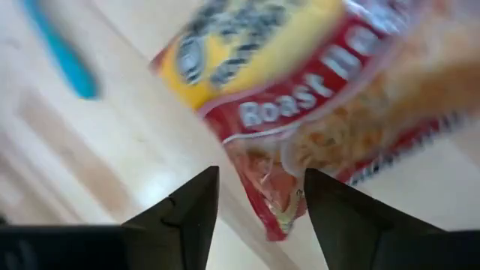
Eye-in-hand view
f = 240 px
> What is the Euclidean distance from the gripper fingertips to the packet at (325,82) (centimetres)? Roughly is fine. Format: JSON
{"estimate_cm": 5}
